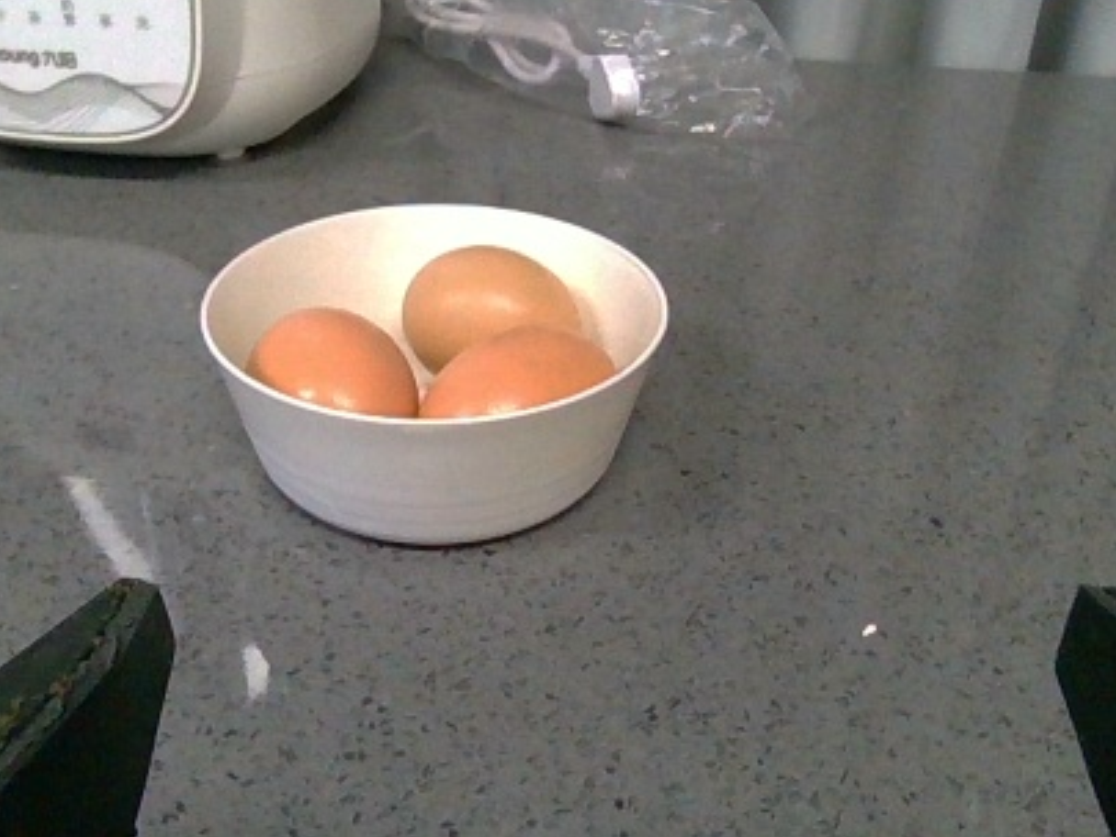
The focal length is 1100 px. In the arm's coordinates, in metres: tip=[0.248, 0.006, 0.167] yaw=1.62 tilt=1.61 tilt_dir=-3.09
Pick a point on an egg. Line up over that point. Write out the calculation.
Egg: pixel (329, 356)
Spot straight below the gripper: below the picture
Offset right in the picture ≈ -0.054 m
Offset up in the picture ≈ 0.162 m
Picture right, in the arm's axes = (cos(yaw), sin(yaw)) = (cos(1.62), sin(1.62)) = (-0.049, 0.999)
Picture up, in the arm's axes = (-sin(yaw), cos(yaw)) = (-0.999, -0.049)
Move = offset right · picture right + offset up · picture up = -0.054 · (-0.049, 0.999) + 0.162 · (-0.999, -0.049) = (-0.159, -0.062) m
New position = tip + move = (0.248, 0.006) + (-0.159, -0.062) = (0.089, -0.056) m
Distance to move = √((-0.159)² + (-0.062)²) = 0.171 m
Lined up before the move (within 0.02 m)? 0.171 ≥ 0.02, so no
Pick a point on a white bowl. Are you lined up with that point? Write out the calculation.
White bowl: pixel (403, 480)
Spot straight below the gripper: below the picture
Offset right in the picture ≈ -0.034 m
Offset up in the picture ≈ 0.131 m
Picture right, in the arm's axes = (cos(yaw), sin(yaw)) = (cos(1.62), sin(1.62)) = (-0.049, 0.999)
Picture up, in the arm's axes = (-sin(yaw), cos(yaw)) = (-0.999, -0.049)
Move = offset right · picture right + offset up · picture up = -0.034 · (-0.049, 0.999) + 0.131 · (-0.999, -0.049) = (-0.129, -0.040) m
New position = tip + move = (0.248, 0.006) + (-0.129, -0.040) = (0.119, -0.034) m
Distance to move = √((-0.129)² + (-0.040)²) = 0.135 m
Lined up (within 0.02 m)? 0.135 ≥ 0.02, so no
